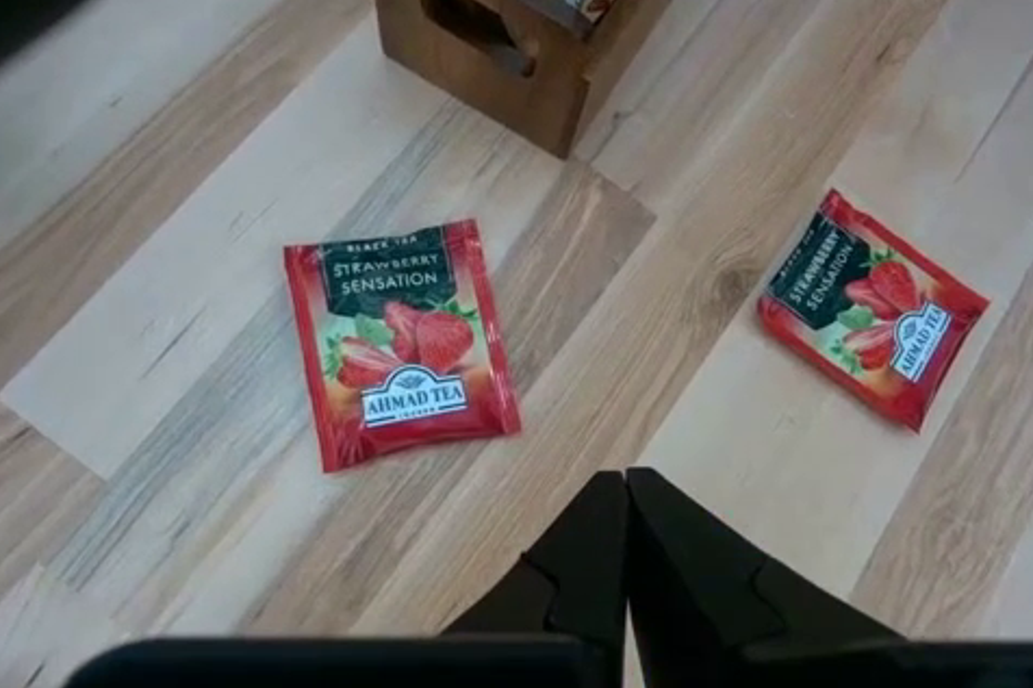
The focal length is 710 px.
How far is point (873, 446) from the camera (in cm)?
25.3
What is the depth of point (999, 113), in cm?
29.0
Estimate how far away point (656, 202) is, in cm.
25.9
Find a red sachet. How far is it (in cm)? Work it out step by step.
Pixel: (409, 374)
Edges: (383, 240), (421, 443)
Span in the image = sqrt((421 - 383)^2 + (443 - 240)^2) = 207 px
Actual span ≈ 6.9 cm
Distance from the camera = focal length * actual span / span in the image = 710 * 6.9 / 207 = 23.7 cm
